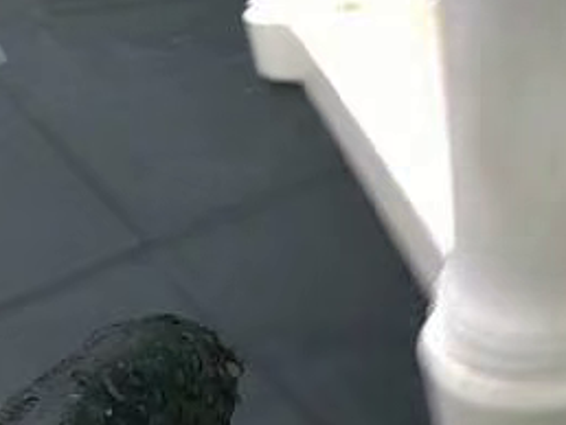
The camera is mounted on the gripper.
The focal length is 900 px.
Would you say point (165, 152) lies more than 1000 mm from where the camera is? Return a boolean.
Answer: False
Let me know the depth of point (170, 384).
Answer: That's 8.8 cm.
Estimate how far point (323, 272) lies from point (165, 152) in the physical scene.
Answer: Around 15.7 cm, point to point.
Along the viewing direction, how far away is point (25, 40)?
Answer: About 68.6 cm.
